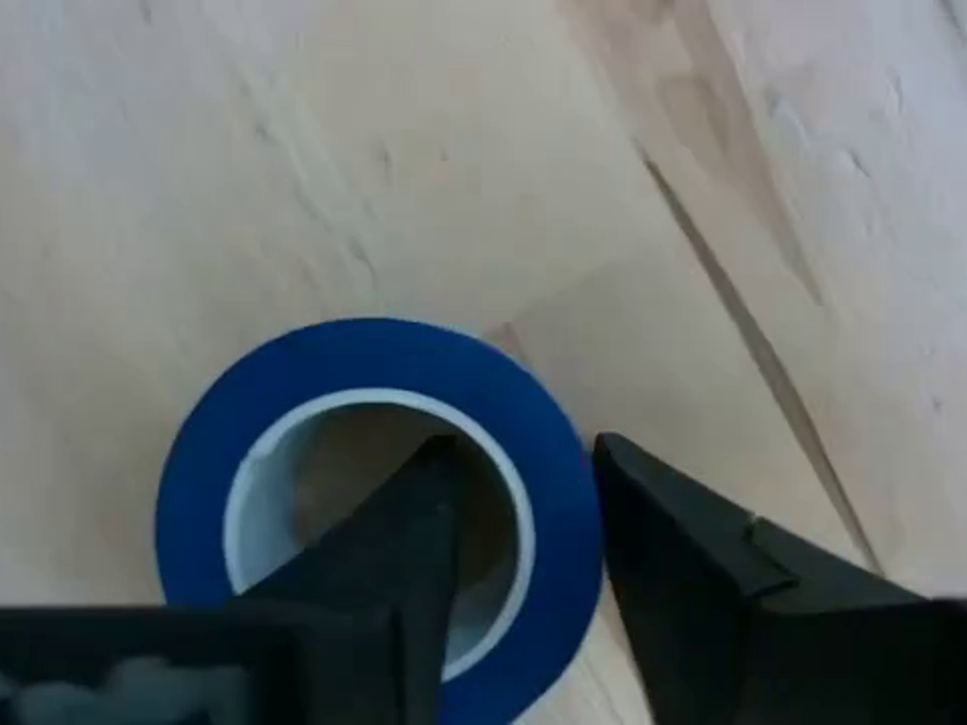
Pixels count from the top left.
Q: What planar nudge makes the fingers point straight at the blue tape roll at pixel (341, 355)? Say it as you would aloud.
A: three centimetres to the left / three centimetres up
